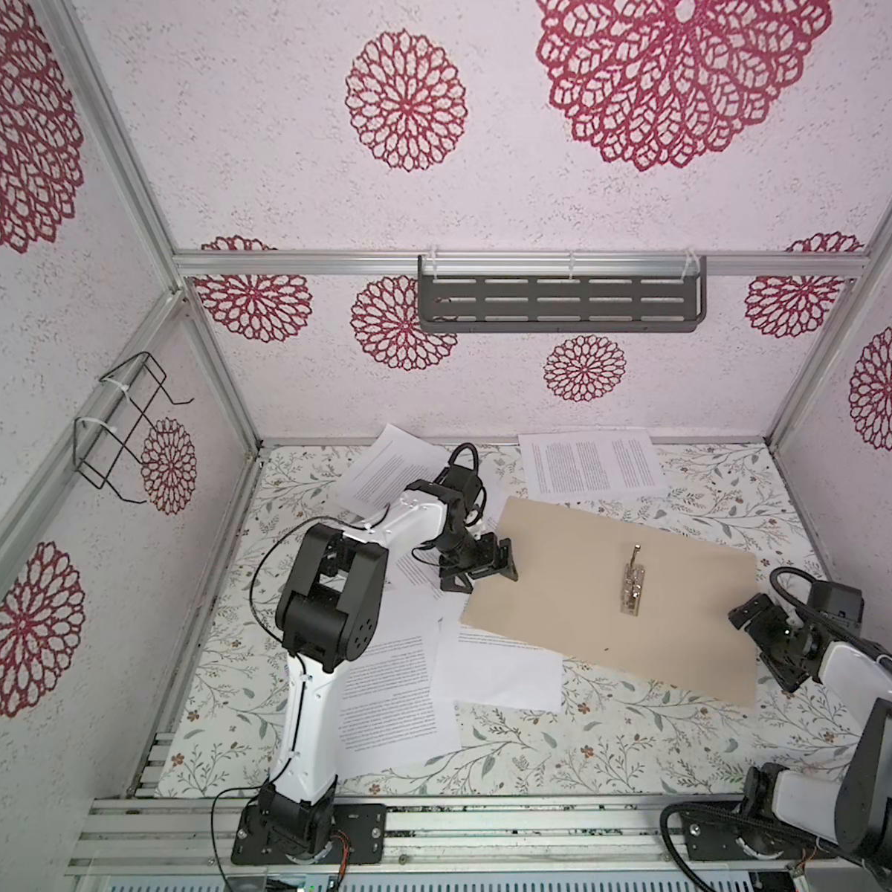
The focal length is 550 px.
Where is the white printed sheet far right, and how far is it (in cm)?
(611, 466), 119.5 cm
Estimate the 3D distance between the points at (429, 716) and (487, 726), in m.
0.091
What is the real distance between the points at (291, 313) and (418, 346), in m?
0.242
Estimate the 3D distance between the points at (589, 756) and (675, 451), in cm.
68.3
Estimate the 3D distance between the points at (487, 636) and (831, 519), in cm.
73.3
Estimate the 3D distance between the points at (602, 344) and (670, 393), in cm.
20.9
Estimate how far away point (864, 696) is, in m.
0.541
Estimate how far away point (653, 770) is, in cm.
81.1
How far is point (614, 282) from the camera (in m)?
0.968
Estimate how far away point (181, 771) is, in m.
0.808
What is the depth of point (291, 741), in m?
0.622
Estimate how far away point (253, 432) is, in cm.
123.8
